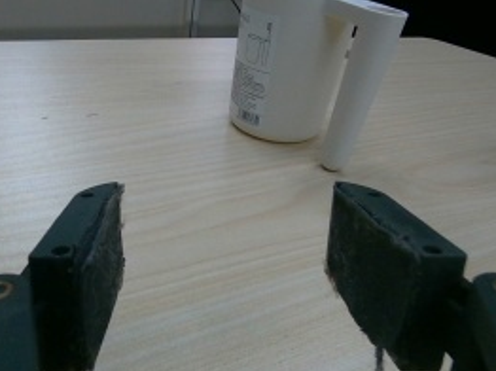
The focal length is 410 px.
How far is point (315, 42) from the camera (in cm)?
23.8
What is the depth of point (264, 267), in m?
0.176
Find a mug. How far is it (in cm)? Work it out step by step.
Position in the image: (288, 59)
Edges: (238, 39), (375, 94)
Size in pixels = sqrt((375 - 238)^2 + (94 - 39)^2) = 148 px
Physical size ≈ 8.9 cm
Depth = focal length * physical size / size in pixels = 410 * 8.9 / 148 = 24.7 cm
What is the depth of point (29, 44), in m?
0.415
